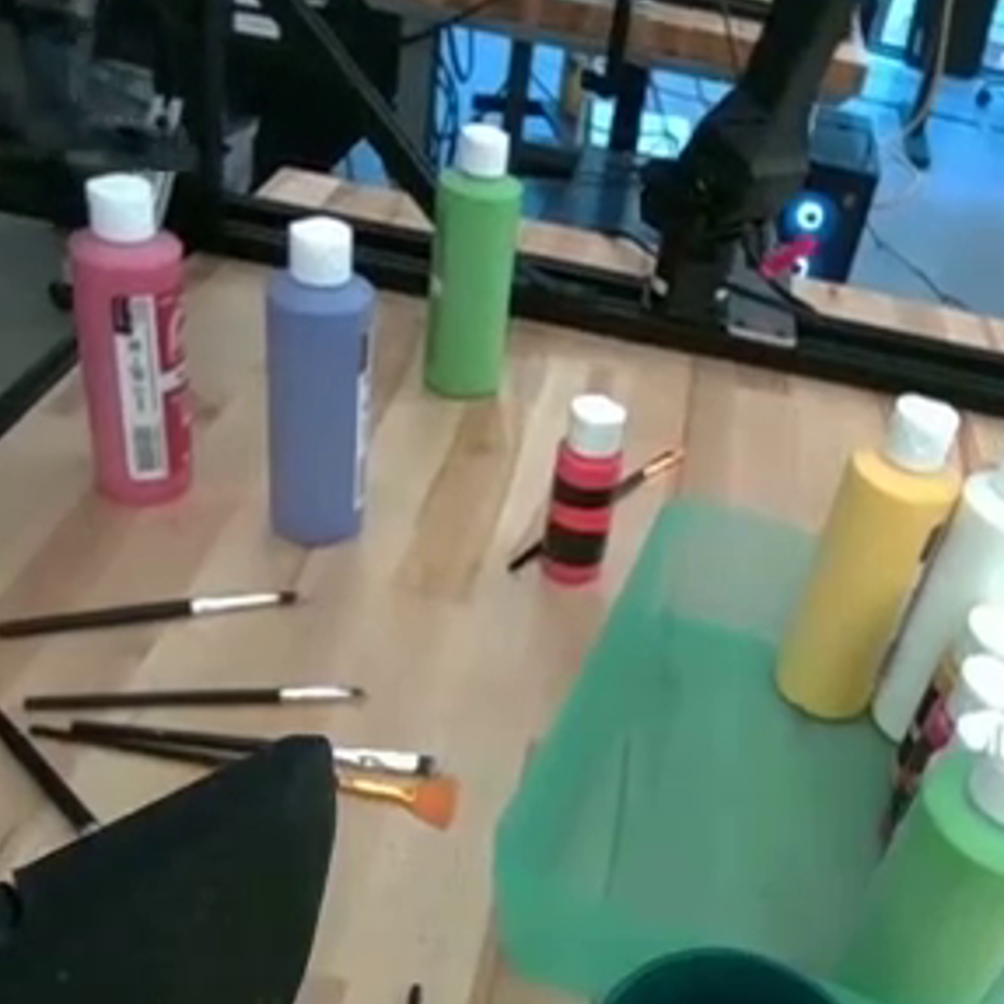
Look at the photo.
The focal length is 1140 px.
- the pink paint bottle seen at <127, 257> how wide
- 0.046 m
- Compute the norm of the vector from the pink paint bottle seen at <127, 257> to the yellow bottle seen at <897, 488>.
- 0.359 m
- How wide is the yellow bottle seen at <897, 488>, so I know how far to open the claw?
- 0.044 m
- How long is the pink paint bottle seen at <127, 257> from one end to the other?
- 0.162 m
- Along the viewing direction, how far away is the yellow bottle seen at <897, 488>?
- 0.473 m
